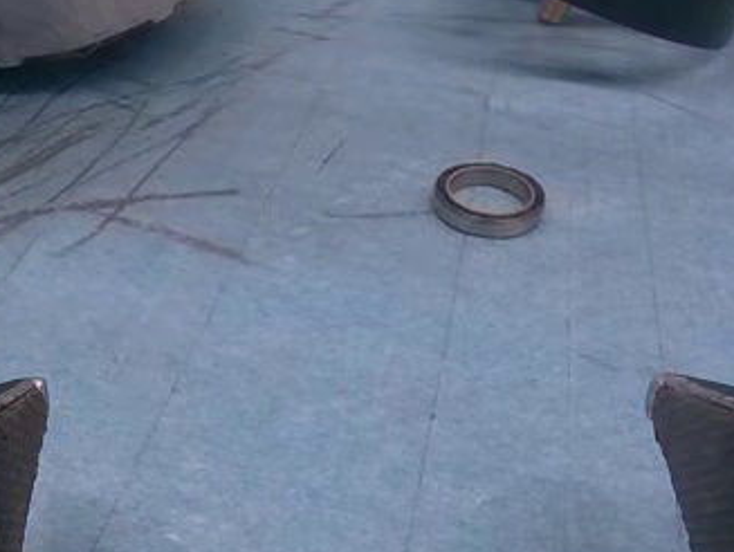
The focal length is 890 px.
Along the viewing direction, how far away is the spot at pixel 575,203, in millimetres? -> 182 mm
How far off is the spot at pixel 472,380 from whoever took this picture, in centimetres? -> 13.9 cm
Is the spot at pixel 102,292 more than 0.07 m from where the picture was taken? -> yep
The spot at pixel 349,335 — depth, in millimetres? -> 145 mm
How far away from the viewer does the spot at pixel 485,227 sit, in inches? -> 6.6 in
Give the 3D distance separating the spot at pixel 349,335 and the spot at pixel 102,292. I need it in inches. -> 1.7 in
